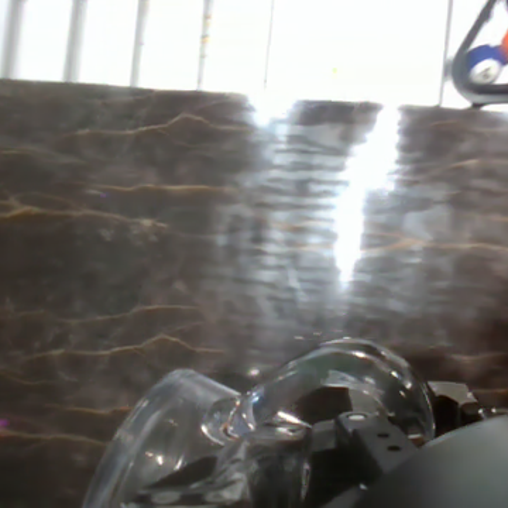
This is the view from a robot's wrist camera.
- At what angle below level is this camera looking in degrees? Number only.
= 82
